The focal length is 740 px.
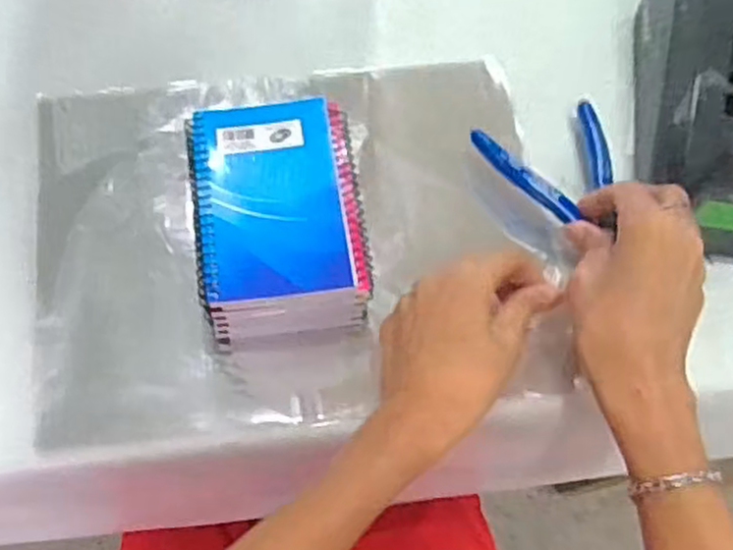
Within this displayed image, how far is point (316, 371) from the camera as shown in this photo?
1.487ft

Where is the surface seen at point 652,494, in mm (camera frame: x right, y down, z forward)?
(138, 108, 364)

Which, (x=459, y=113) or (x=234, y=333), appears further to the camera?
(x=459, y=113)

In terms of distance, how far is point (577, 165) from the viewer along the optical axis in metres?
0.524

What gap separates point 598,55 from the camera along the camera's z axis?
1.860ft

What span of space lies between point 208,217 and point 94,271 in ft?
0.311

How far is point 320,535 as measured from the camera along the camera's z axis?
34.3 centimetres

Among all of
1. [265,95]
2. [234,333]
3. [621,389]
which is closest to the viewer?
[621,389]

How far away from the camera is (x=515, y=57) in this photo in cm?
56.6

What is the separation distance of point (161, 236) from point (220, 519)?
19.4 cm

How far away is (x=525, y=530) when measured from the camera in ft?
3.946

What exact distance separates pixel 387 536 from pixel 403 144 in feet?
0.997

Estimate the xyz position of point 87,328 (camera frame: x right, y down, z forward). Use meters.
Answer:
(-0.172, 0.033, 0.440)

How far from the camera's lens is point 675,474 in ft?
1.185

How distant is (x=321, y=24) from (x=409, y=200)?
0.152m

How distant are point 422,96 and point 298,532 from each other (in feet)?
1.067

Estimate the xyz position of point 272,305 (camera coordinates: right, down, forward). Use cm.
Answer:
(-5.9, 2.0, 45.0)

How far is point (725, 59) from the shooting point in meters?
0.480

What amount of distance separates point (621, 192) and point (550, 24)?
0.191m

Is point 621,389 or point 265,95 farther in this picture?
point 265,95

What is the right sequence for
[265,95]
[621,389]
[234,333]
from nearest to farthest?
1. [621,389]
2. [234,333]
3. [265,95]

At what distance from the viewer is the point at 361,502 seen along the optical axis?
35.3 cm
